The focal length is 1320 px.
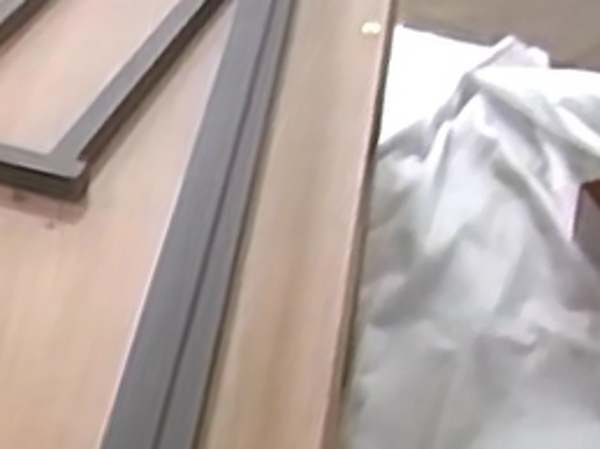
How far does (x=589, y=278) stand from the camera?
74.05 inches

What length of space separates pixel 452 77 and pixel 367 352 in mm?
850

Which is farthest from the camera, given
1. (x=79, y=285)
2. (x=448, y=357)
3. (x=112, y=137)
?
(x=448, y=357)

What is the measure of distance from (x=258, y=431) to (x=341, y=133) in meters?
0.33

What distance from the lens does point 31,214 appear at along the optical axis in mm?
794

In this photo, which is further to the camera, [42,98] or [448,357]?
[448,357]

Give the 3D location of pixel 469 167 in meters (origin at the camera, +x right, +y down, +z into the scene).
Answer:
(0.273, -0.093, 2.176)

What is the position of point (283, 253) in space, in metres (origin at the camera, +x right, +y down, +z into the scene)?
(-0.010, 0.017, 0.773)

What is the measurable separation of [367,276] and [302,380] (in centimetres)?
117.2

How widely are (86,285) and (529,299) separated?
1184 millimetres

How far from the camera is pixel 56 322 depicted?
72.1cm

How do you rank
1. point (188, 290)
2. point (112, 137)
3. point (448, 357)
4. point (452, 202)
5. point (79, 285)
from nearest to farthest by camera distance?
point (188, 290), point (79, 285), point (112, 137), point (448, 357), point (452, 202)

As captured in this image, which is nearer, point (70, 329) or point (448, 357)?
point (70, 329)

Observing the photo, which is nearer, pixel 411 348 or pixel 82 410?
pixel 82 410

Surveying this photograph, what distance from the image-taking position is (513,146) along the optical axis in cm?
222.6

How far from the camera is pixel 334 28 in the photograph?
100.1 cm

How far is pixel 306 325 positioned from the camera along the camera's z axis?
2.420 ft

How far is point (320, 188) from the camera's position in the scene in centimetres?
84.9

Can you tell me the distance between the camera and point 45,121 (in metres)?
0.86

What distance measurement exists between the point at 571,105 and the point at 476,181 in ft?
0.75

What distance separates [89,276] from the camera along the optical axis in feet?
2.48

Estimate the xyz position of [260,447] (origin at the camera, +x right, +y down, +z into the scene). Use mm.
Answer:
(-19, 105, 632)

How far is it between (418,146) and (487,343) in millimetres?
543
